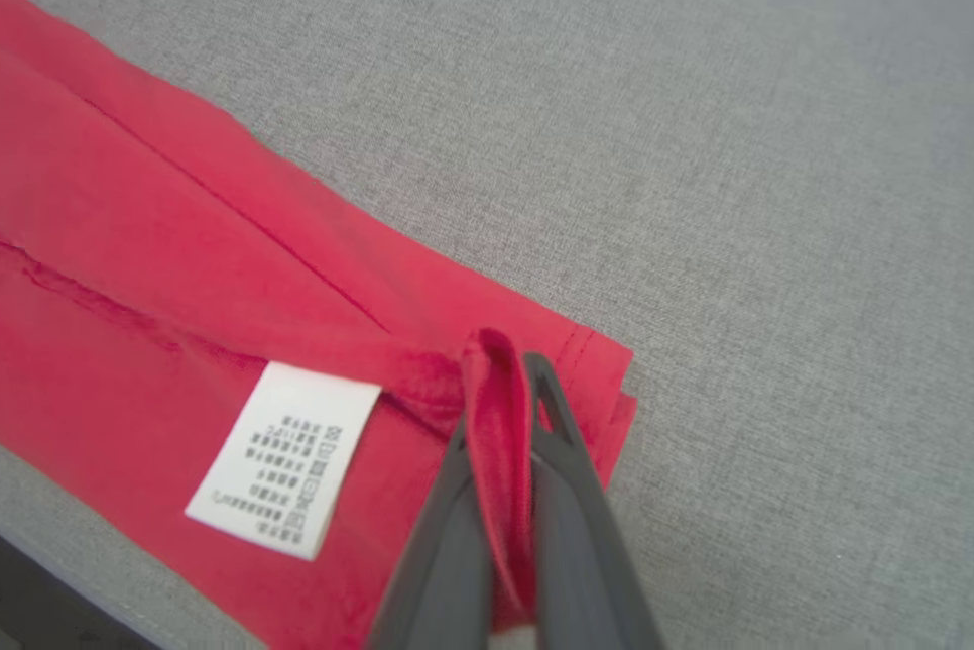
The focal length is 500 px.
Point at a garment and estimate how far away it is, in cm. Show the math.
Location: (72, 325)
Endpoints: (67, 490), (266, 150)
Span in the image = sqrt((266 - 67)^2 + (490 - 150)^2) = 394 px
Actual span ≈ 12.1 cm
Distance from the camera = focal length * actual span / span in the image = 500 * 12.1 / 394 = 15.4 cm
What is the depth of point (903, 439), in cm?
14.1
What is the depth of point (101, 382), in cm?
15.2
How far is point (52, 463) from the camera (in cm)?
14.8
